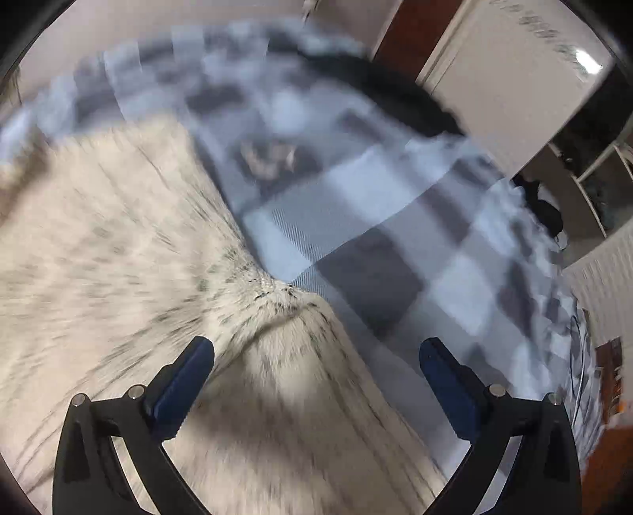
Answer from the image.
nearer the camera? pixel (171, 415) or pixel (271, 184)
pixel (171, 415)
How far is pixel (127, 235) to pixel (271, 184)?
5.2 inches
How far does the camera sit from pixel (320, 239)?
7.8 inches
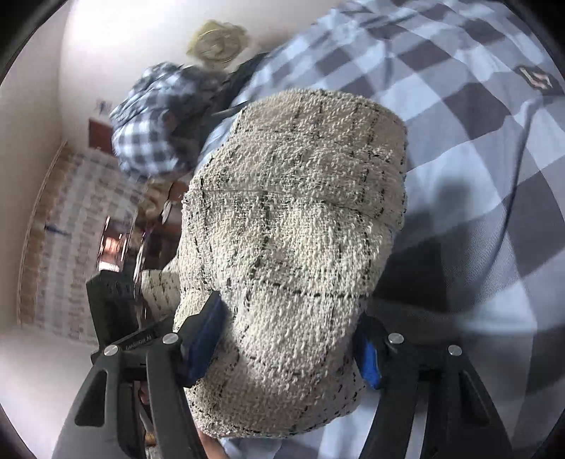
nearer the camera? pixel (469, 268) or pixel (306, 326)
pixel (306, 326)
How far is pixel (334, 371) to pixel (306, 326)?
1.1 inches
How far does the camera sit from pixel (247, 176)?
3.9 inches
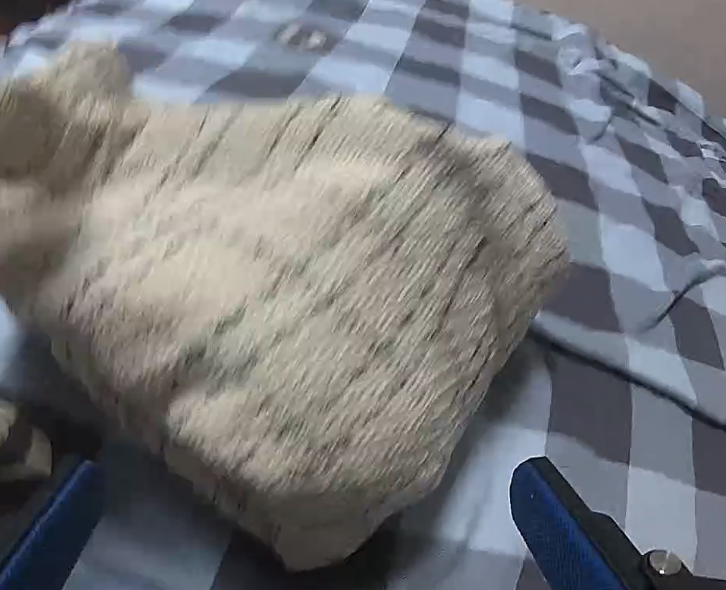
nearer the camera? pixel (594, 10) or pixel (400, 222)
pixel (400, 222)
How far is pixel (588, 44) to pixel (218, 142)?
31.1 inches
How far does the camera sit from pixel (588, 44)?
27.5 inches
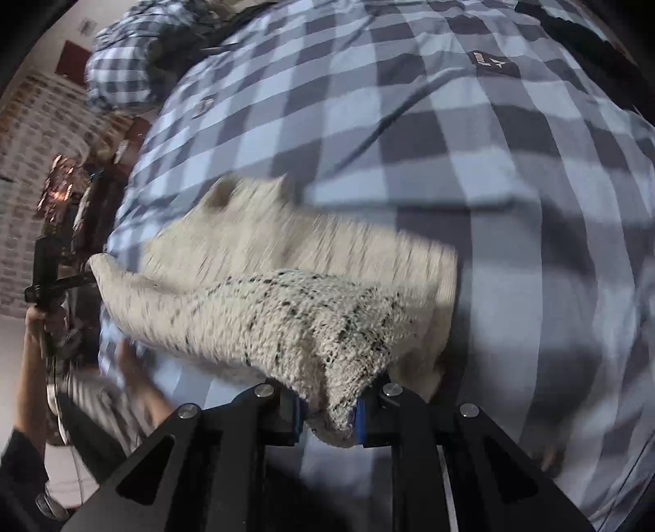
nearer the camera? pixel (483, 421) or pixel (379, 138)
pixel (483, 421)
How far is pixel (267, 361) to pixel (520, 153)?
9.6 inches
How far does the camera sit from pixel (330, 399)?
3.4 inches
